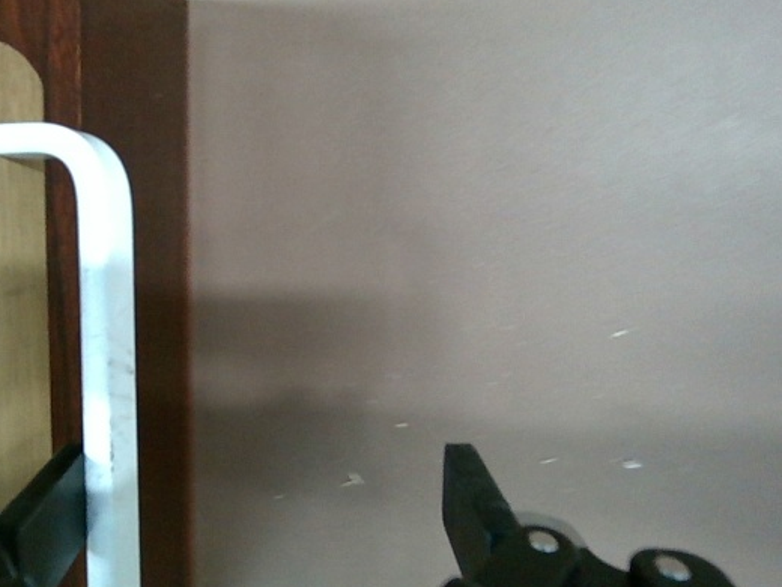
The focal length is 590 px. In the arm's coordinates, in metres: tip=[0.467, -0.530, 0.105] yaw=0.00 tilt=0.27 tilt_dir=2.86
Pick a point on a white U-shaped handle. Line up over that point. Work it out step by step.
White U-shaped handle: at (104, 208)
Where the gripper would land: (350, 381)
Offset right in the picture: about -0.027 m
Offset up in the picture: about 0.074 m
Picture right, in the arm's axes = (cos(yaw), sin(yaw)) = (cos(0.00), sin(0.00)) = (1.000, 0.000)
Picture up, in the arm's axes = (-sin(yaw), cos(yaw)) = (0.000, 1.000)
Move = offset right * picture right + offset up * picture up = -0.027 * (1.000, 0.000) + 0.074 * (0.000, 1.000) = (-0.027, 0.074) m
Goal = tip + move = (0.467, -0.530) + (-0.027, 0.074) = (0.440, -0.456) m
Length of the move = sqrt((-0.027)^2 + 0.074^2) = 0.079 m
Already lined up (within 0.02 m)? 0.079 >= 0.02, so no
